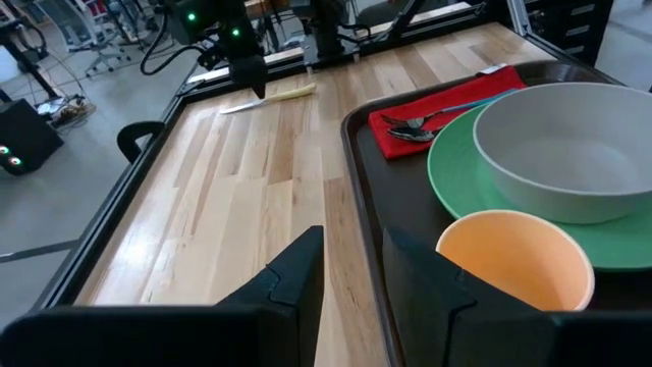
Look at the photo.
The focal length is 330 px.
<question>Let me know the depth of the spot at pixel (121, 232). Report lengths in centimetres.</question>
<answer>The estimated depth of the spot at pixel (121, 232) from the camera is 48.1 cm.</answer>
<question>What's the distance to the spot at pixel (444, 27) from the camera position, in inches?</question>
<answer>The distance between the lens and the spot at pixel (444, 27) is 28.2 in.</answer>
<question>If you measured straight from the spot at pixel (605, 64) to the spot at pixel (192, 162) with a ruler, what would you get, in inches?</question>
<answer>The direct distance between the spot at pixel (605, 64) and the spot at pixel (192, 162) works out to 92.3 in.</answer>
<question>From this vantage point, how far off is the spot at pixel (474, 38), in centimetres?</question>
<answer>The estimated depth of the spot at pixel (474, 38) from the camera is 67.1 cm.</answer>
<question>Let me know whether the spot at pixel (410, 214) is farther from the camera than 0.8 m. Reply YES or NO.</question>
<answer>NO</answer>
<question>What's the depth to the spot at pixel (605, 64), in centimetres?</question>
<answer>The spot at pixel (605, 64) lies at roughly 187.9 cm from the camera.</answer>
